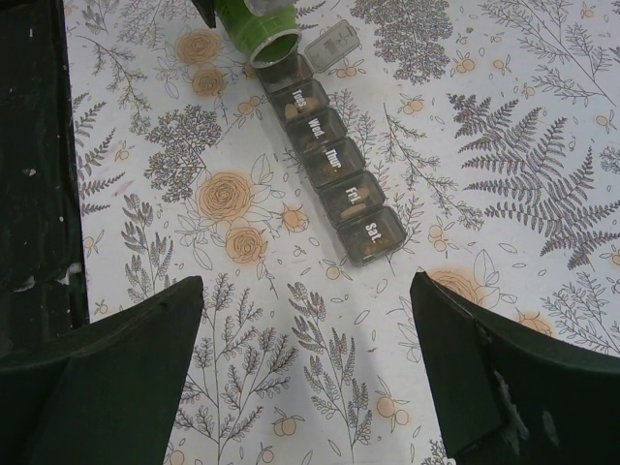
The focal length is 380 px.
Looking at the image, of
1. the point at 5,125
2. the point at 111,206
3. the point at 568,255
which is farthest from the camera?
the point at 5,125

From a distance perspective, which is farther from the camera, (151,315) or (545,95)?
(545,95)

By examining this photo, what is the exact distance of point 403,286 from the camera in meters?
0.253

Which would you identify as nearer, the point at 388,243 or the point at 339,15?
the point at 388,243

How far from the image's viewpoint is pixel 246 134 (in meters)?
0.297

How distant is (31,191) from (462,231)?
32.6 centimetres

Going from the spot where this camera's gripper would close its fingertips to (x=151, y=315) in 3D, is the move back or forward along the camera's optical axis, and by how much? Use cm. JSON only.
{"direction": "back", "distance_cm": 4.6}

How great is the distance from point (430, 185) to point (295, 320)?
13.6 centimetres

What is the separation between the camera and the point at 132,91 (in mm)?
315

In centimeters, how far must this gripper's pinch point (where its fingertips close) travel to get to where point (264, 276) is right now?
11.5

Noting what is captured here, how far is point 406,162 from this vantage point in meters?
0.282

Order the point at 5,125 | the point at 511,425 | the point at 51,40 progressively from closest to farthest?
the point at 511,425, the point at 5,125, the point at 51,40

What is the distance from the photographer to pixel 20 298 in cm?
26.5

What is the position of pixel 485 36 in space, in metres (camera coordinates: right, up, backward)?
(0.147, 0.168, -0.316)

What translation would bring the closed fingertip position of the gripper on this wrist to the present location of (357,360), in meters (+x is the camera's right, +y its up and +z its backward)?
(0.031, -0.059, -0.090)

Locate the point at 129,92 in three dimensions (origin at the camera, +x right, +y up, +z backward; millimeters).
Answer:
(-151, 120, -315)

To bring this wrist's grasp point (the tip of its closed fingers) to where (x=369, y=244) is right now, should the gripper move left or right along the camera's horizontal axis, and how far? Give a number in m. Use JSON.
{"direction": "right", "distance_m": 0.038}

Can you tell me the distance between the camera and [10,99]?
12.69 inches

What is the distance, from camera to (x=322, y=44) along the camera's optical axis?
0.288m

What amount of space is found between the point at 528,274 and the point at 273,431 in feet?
0.631

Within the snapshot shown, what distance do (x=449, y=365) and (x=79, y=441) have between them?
9.3 centimetres

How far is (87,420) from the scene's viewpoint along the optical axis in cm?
7.4

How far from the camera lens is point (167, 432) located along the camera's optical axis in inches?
4.47

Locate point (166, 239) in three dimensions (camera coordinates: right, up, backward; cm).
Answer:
(-10.3, -0.2, -27.2)

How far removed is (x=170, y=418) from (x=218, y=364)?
0.428ft

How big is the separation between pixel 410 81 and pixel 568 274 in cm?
18.4

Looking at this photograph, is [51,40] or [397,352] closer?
[397,352]
